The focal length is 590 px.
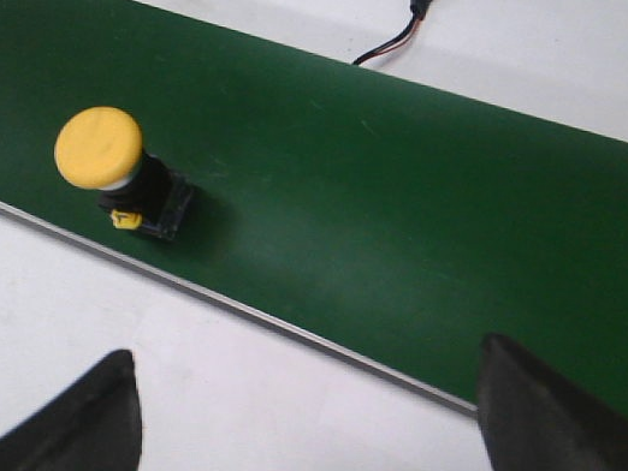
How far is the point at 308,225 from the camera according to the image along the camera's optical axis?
0.307 m

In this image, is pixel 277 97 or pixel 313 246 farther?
pixel 277 97

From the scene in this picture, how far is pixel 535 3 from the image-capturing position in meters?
0.411

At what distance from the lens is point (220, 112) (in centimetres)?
33.6

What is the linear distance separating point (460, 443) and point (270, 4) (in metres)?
0.328

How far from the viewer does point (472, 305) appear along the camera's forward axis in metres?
0.283

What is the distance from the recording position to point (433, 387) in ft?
0.901

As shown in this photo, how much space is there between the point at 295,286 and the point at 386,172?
7.7 cm

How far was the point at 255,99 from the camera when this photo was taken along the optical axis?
336 mm

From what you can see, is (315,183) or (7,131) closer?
(315,183)

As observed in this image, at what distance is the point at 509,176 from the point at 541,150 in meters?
0.021

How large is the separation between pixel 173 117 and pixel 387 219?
0.138m

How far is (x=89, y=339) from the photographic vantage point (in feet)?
1.237

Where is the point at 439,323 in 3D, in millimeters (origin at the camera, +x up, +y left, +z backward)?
(-42, -59, -282)

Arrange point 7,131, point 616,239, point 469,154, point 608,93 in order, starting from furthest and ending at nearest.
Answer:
point 608,93, point 7,131, point 469,154, point 616,239

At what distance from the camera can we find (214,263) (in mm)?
306

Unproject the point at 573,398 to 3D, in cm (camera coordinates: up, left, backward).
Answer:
(-2.4, -3.8, -8.9)

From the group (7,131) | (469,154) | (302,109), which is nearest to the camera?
(469,154)

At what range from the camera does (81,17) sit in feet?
1.228

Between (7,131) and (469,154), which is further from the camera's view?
(7,131)

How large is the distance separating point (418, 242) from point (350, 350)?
63 millimetres

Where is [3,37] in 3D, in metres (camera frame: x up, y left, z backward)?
(0.127, 0.200, -0.379)

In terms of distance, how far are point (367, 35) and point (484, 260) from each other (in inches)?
8.15
